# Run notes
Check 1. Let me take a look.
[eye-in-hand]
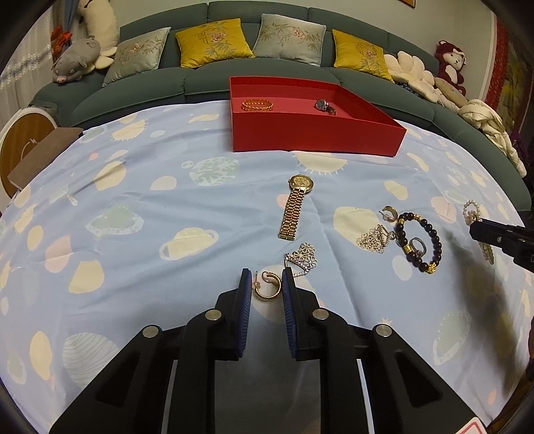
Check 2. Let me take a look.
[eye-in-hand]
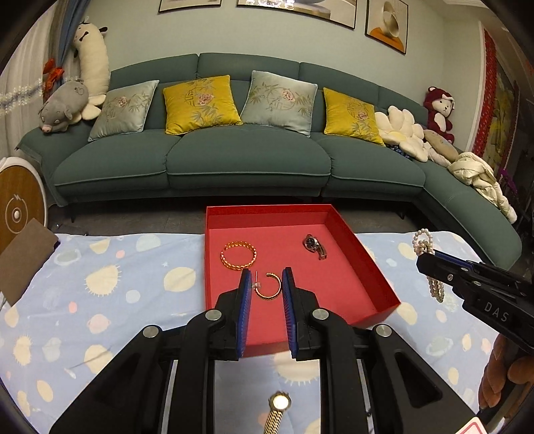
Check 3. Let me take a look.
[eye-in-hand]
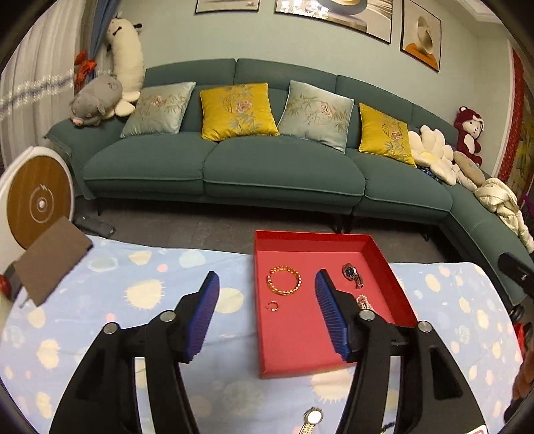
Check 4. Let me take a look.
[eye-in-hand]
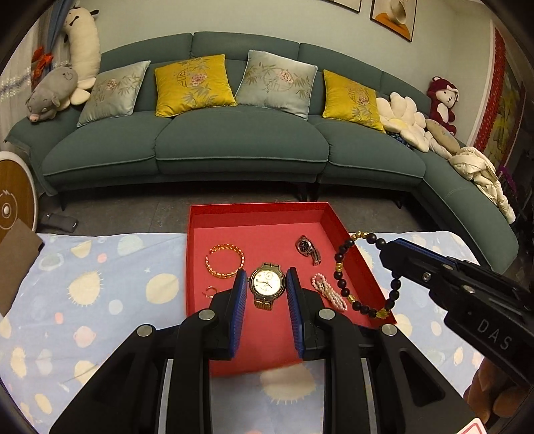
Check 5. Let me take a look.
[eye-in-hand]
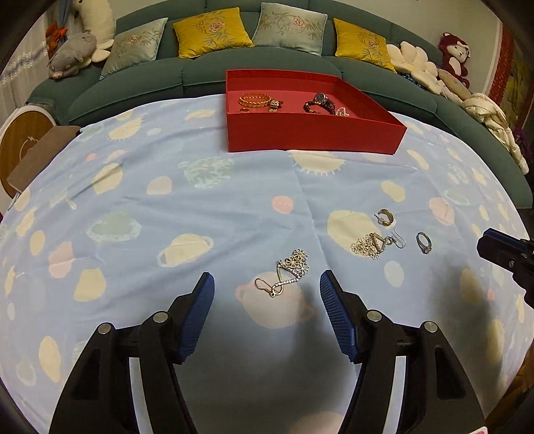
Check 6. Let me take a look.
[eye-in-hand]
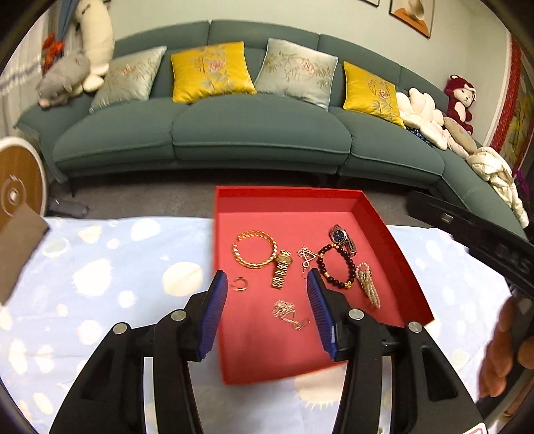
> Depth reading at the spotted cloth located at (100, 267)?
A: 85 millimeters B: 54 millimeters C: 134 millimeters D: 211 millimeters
D: 211 millimeters
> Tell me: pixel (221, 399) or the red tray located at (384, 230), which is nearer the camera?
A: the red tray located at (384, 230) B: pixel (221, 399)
B: pixel (221, 399)
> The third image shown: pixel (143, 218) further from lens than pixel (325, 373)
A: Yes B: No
A: Yes
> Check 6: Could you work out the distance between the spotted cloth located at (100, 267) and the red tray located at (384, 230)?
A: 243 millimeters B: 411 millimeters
B: 411 millimeters
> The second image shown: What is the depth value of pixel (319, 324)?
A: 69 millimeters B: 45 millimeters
A: 69 millimeters
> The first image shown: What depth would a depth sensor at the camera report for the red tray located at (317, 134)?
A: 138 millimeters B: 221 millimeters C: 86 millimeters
B: 221 millimeters
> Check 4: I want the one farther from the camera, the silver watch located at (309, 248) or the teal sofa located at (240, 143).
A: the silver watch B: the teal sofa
B: the teal sofa
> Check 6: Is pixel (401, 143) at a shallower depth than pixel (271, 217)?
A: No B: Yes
A: No
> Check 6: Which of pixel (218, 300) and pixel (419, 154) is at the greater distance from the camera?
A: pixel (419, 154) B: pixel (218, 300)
A: pixel (419, 154)
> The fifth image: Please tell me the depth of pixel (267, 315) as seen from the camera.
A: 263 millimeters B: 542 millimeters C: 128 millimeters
C: 128 millimeters
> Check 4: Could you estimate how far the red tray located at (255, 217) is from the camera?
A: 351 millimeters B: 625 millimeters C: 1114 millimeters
A: 351 millimeters
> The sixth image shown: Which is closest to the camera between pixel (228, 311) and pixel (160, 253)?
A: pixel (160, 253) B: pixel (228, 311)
B: pixel (228, 311)
